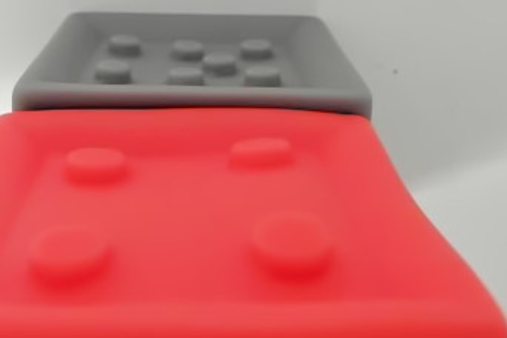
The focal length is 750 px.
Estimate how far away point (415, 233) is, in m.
0.078
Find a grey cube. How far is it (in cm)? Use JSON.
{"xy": [224, 60], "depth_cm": 12.4}
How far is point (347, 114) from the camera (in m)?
0.107
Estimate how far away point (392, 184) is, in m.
0.087
